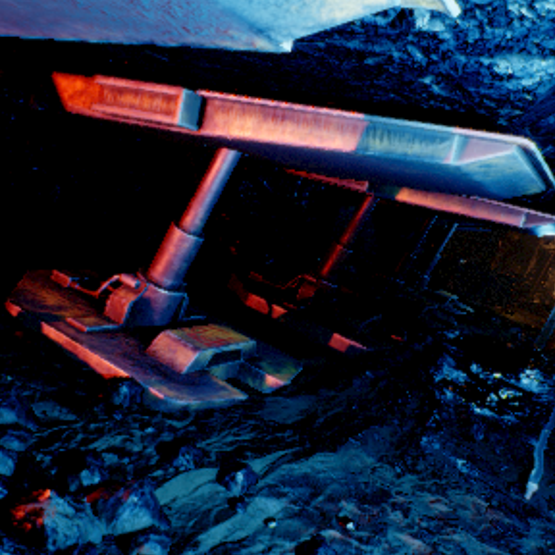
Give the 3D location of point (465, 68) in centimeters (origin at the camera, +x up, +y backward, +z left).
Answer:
(90, -257, -82)

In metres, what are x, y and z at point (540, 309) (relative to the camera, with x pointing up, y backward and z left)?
(-1.04, -19.13, -8.65)

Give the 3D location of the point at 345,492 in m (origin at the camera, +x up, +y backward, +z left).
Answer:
(-1.32, -3.76, -0.44)

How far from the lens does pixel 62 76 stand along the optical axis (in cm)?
429

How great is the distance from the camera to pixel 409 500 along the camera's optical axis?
394 cm

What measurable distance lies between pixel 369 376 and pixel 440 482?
74.4 inches

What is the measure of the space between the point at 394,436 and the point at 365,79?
118 inches

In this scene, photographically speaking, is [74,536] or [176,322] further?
[176,322]

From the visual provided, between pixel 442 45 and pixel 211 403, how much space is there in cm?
261

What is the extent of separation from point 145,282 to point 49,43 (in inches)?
90.9

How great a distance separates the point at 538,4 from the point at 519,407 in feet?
19.1

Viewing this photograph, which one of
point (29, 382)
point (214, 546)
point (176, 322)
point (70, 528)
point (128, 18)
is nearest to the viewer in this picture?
point (128, 18)

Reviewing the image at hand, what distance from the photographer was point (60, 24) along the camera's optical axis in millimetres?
1698

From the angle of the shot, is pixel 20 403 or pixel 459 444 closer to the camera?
pixel 20 403

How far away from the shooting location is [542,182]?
400 centimetres

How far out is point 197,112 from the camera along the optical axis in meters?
3.72

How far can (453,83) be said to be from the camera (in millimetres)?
2718

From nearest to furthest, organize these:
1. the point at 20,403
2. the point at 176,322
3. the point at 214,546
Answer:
the point at 214,546 → the point at 20,403 → the point at 176,322

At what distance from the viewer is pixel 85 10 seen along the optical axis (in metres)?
1.52

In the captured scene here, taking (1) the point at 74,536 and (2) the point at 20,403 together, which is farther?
(2) the point at 20,403

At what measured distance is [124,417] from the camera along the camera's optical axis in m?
3.64

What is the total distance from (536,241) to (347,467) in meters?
19.5

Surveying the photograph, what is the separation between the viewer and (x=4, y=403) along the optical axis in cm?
323
